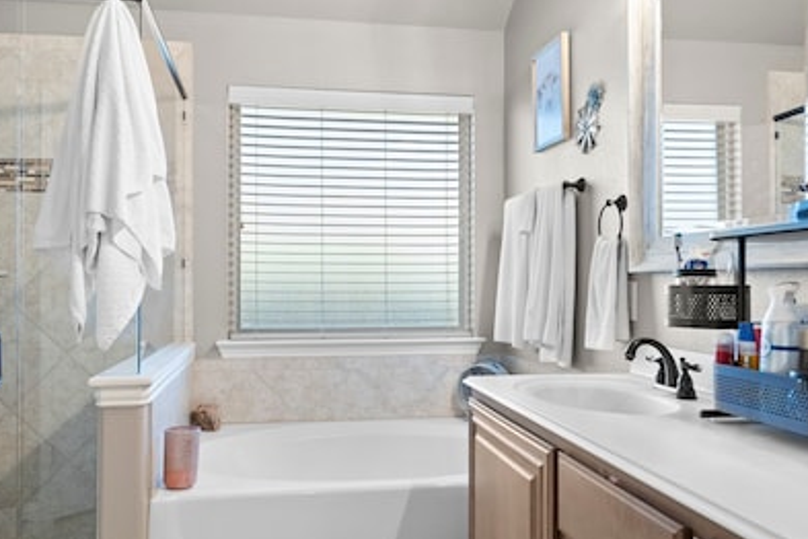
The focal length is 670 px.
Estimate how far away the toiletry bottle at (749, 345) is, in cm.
128.0
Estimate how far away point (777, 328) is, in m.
1.15
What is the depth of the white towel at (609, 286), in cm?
206.1
